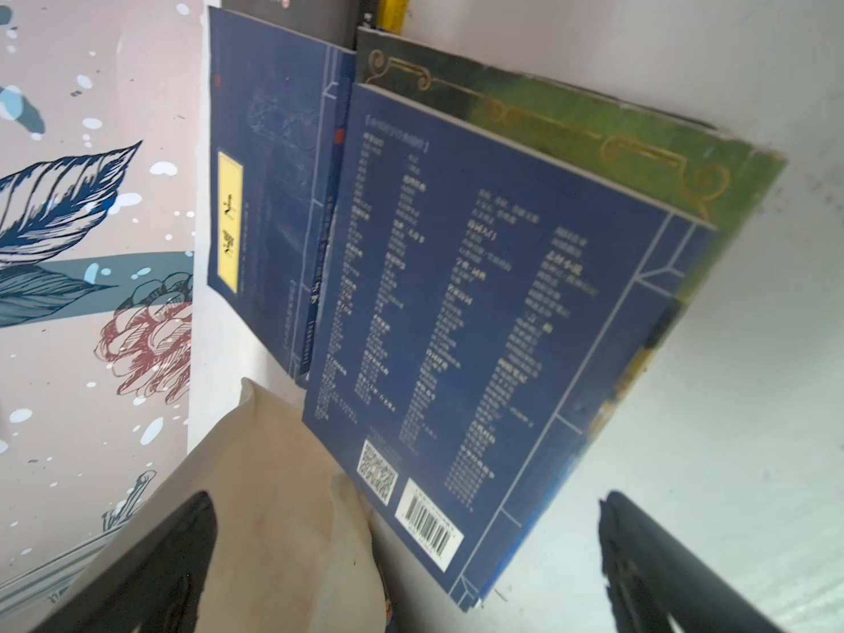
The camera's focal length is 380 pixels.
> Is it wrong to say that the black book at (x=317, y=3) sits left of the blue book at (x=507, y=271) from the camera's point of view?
No
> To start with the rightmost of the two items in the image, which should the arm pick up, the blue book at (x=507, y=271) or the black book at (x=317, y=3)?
The blue book
